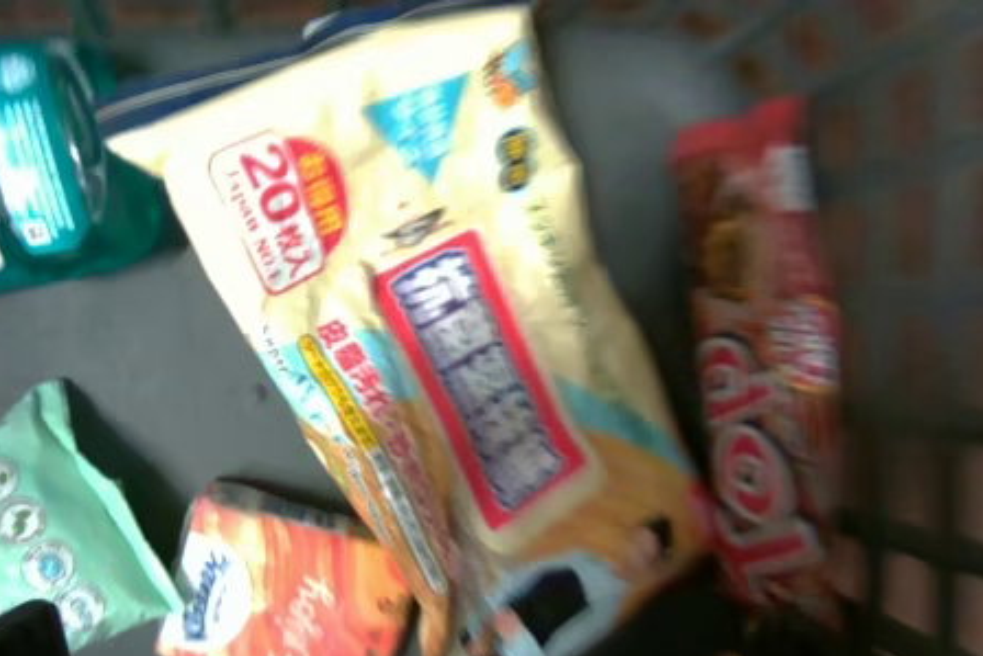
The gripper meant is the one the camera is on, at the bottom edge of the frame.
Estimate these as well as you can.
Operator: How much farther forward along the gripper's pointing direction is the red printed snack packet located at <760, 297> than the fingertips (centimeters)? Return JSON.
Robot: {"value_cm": 14}
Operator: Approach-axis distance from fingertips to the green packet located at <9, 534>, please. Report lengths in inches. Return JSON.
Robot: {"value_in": 4}
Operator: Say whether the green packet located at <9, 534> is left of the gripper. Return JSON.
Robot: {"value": true}
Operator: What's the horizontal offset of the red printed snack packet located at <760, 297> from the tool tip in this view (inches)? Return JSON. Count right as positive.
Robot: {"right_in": 4}
